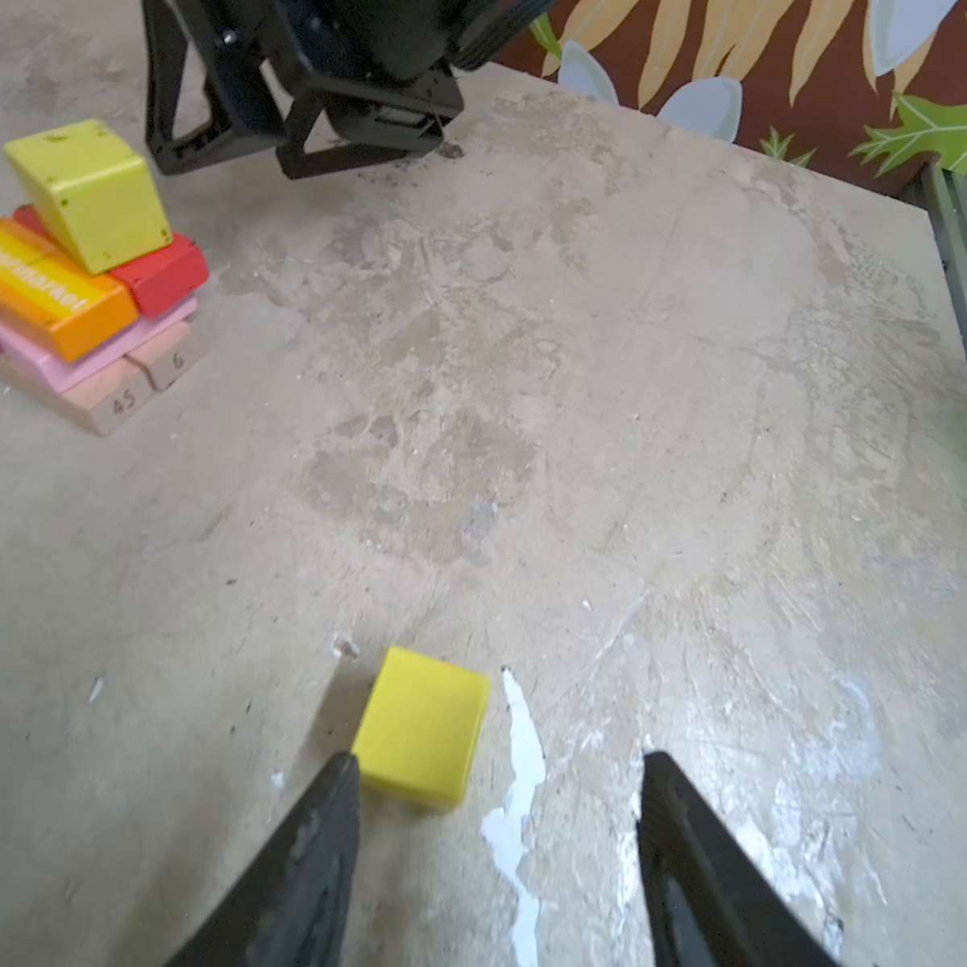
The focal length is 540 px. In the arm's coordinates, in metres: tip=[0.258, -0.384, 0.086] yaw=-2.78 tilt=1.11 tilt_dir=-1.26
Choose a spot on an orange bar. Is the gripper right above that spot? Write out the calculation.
Orange bar: pixel (37, 284)
Spot straight below the gripper: (465, 836)
Error right in the picture ≈ -0.148 m
Error up in the picture ≈ 0.139 m
Picture right, in the arm's axes = (cos(yaw), sin(yaw)) = (cos(-2.78), sin(-2.78)) = (-0.935, -0.354)
Picture up, in the arm's axes = (-sin(yaw), cos(yaw)) = (0.354, -0.935)
Move = error right × picture right + error up × picture up = -0.148 × (-0.935, -0.354) + 0.139 × (0.354, -0.935) = (0.188, -0.078) m
New position = tip + move = (0.258, -0.384) + (0.188, -0.078) = (0.446, -0.462) m
Length of the move = √(0.188² + (-0.078)²) = 0.204 m
Lined up (within 0.02 m)? 0.204 ≥ 0.02, so no
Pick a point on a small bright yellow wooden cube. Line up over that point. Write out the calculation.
Small bright yellow wooden cube: pixel (420, 727)
Spot straight below the gripper: (465, 836)
Error right in the picture ≈ -0.014 m
Error up in the picture ≈ 0.020 m
Picture right, in the arm's axes = (cos(yaw), sin(yaw)) = (cos(-2.78), sin(-2.78)) = (-0.935, -0.354)
Picture up, in the arm's axes = (-sin(yaw), cos(yaw)) = (0.354, -0.935)
Move = error right × picture right + error up × picture up = -0.014 × (-0.935, -0.354) + 0.020 × (0.354, -0.935) = (0.020, -0.014) m
New position = tip + move = (0.258, -0.384) + (0.020, -0.014) = (0.278, -0.398) m
Length of the move = √(0.020² + (-0.014)²) = 0.024 m
Lined up before the move (within 0.02 m)? 0.024 ≥ 0.02, so no
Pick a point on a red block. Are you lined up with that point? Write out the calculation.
Red block: pixel (162, 271)
Spot straight below the gripper: (465, 836)
Error right in the picture ≈ -0.116 m
Error up in the picture ≈ 0.156 m
Picture right, in the arm's axes = (cos(yaw), sin(yaw)) = (cos(-2.78), sin(-2.78)) = (-0.935, -0.354)
Picture up, in the arm's axes = (-sin(yaw), cos(yaw)) = (0.354, -0.935)
Move = error right × picture right + error up × picture up = -0.116 × (-0.935, -0.354) + 0.156 × (0.354, -0.935) = (0.164, -0.105) m
New position = tip + move = (0.258, -0.384) + (0.164, -0.105) = (0.422, -0.489) m
Length of the move = √(0.164² + (-0.105)²) = 0.195 m
Lined up (within 0.02 m)? 0.195 ≥ 0.02, so no
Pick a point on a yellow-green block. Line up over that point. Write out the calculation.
Yellow-green block: pixel (89, 191)
Spot straight below the gripper: (465, 836)
Error right in the picture ≈ -0.126 m
Error up in the picture ≈ 0.151 m
Picture right, in the arm's axes = (cos(yaw), sin(yaw)) = (cos(-2.78), sin(-2.78)) = (-0.935, -0.354)
Picture up, in the arm's axes = (-sin(yaw), cos(yaw)) = (0.354, -0.935)
Move = error right × picture right + error up × picture up = -0.126 × (-0.935, -0.354) + 0.151 × (0.354, -0.935) = (0.171, -0.097) m
New position = tip + move = (0.258, -0.384) + (0.171, -0.097) = (0.429, -0.481) m
Length of the move = √(0.171² + (-0.097)²) = 0.197 m
Lined up before the move (within 0.02 m)? 0.197 ≥ 0.02, so no
